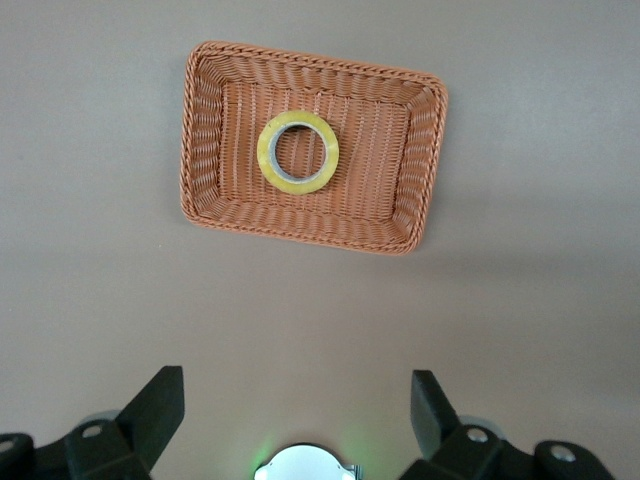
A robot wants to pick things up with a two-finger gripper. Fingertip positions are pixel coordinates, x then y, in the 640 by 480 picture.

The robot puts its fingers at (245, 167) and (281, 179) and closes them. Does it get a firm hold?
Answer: No

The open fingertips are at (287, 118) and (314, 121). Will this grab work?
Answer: No

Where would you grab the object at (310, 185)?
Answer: [[302, 171], [305, 199]]

